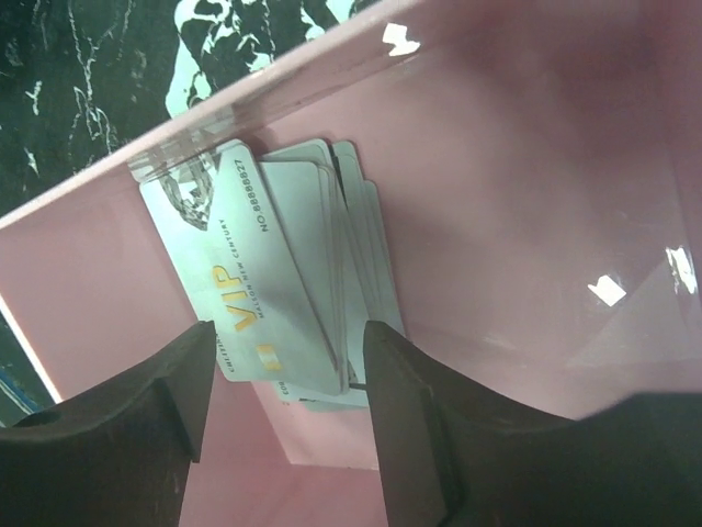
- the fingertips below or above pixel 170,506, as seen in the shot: above
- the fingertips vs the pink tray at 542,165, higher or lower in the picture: lower
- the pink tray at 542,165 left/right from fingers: right: 7 centimetres
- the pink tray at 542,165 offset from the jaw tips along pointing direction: 2 centimetres
